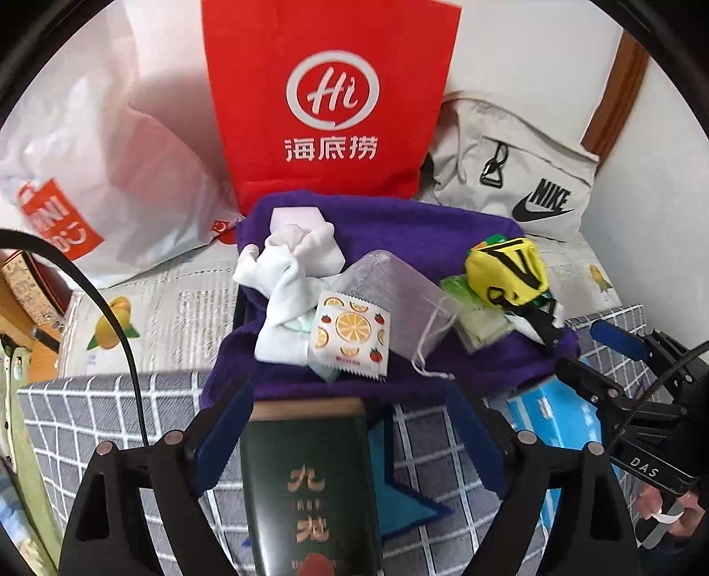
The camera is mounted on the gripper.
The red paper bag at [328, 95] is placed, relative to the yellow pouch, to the left in this shot.
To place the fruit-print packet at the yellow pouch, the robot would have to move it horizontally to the right in the image.
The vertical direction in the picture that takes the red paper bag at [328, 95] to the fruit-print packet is down.
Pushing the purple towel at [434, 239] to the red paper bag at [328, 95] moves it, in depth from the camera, closer
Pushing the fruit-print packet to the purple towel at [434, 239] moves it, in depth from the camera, farther
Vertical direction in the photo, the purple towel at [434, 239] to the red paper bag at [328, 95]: up.
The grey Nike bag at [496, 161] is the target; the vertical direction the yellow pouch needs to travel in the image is up.
